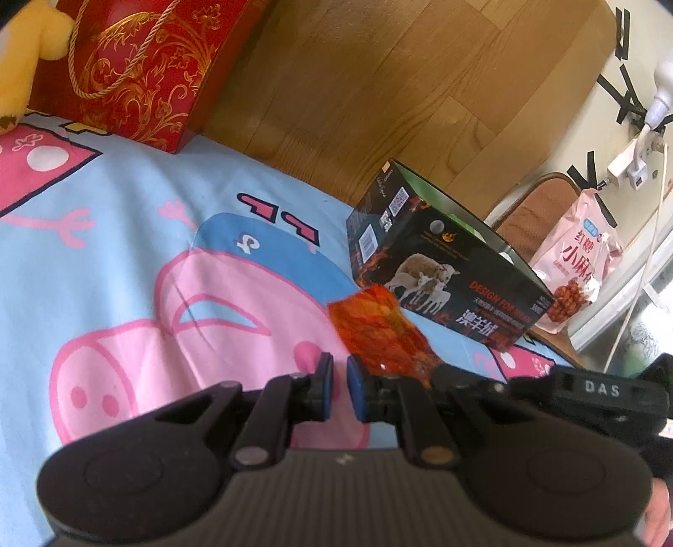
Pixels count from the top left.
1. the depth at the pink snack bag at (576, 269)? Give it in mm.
Its depth is about 386 millimeters.
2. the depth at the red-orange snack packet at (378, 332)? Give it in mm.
Its depth is about 189 millimeters.
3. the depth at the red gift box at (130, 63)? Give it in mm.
Its depth is about 162 millimeters.
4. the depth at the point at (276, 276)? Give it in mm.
Its depth is about 195 millimeters.
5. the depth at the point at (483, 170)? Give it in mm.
Its depth is about 385 millimeters.
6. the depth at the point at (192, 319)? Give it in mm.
Its depth is about 138 millimeters.
